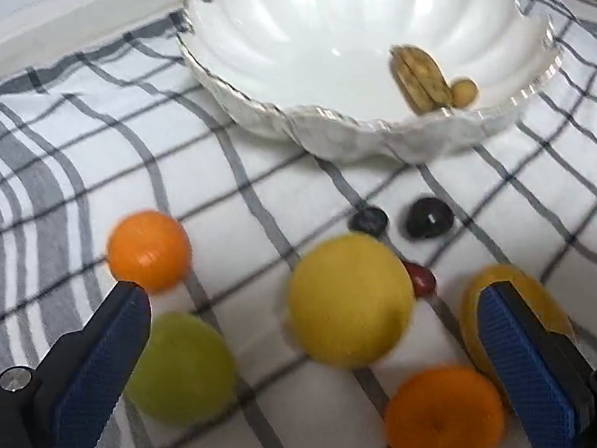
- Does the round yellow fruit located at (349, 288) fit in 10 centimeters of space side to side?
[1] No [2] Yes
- 2
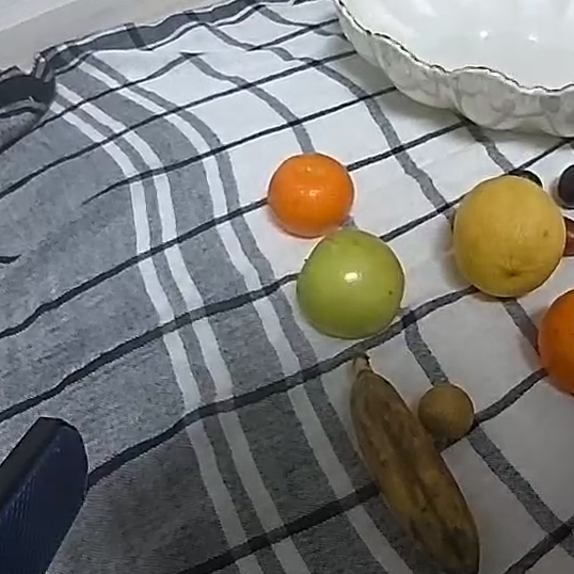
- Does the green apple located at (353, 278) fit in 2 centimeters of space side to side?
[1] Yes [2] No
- 2
